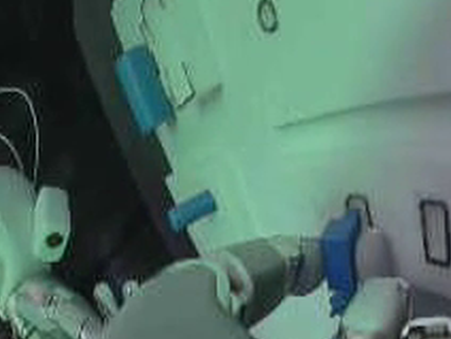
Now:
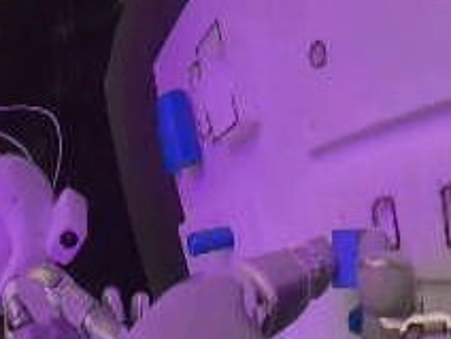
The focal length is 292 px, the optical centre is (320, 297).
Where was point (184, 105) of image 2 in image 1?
[145, 63]
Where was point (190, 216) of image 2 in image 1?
[175, 172]
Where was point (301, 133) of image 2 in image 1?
[263, 106]
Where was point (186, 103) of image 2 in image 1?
[148, 58]
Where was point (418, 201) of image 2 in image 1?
[396, 205]
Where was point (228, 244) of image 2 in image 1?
[211, 209]
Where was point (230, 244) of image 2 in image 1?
[213, 209]
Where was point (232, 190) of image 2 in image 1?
[208, 152]
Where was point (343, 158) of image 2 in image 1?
[311, 141]
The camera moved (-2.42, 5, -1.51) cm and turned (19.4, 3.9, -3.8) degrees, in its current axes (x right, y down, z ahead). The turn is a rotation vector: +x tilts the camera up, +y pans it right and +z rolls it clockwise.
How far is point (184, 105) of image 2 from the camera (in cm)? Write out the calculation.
Match in image 1: (145, 63)
Lens distortion: too large to triangulate
Depth ≈ 24.1 cm
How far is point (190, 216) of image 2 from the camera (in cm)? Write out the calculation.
Match in image 1: (175, 172)
Lens distortion: too large to triangulate
Depth ≈ 31.4 cm
